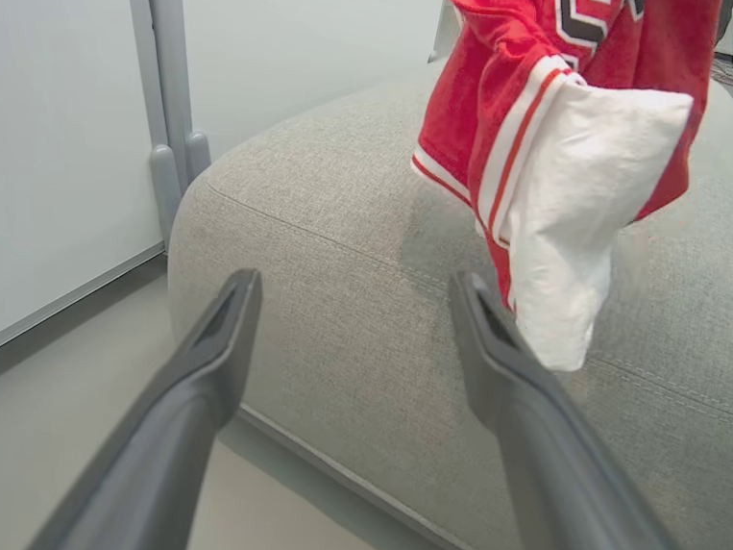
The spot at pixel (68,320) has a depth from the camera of 26.9 inches.
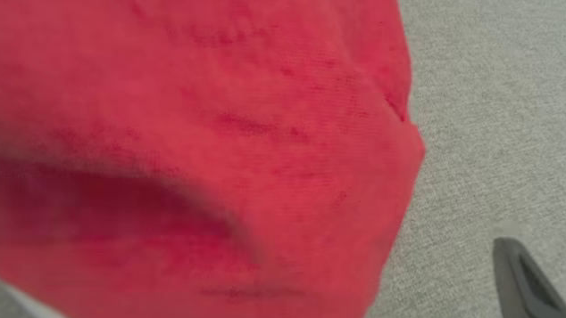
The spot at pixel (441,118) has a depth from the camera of 6.5 inches.
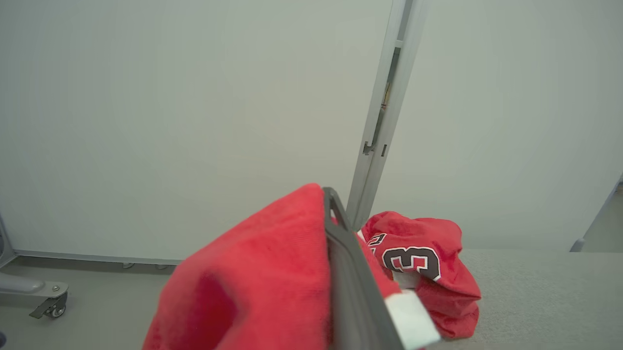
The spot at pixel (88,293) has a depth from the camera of 25.4 inches.
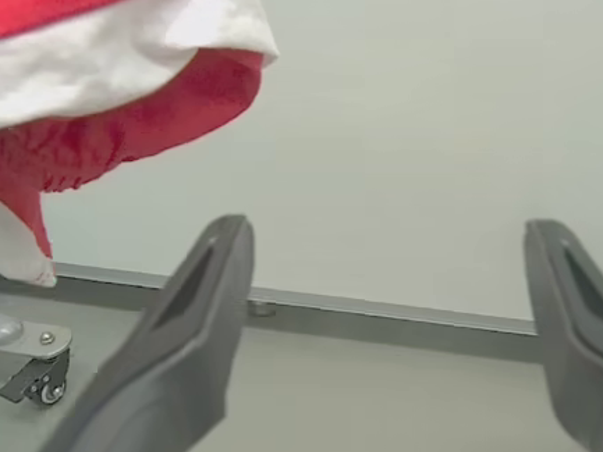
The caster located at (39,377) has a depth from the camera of 29.8 inches.
